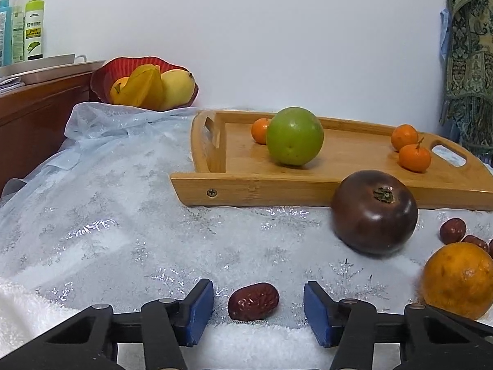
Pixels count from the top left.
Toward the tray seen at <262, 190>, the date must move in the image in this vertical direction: up.
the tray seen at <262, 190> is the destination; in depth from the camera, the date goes farther
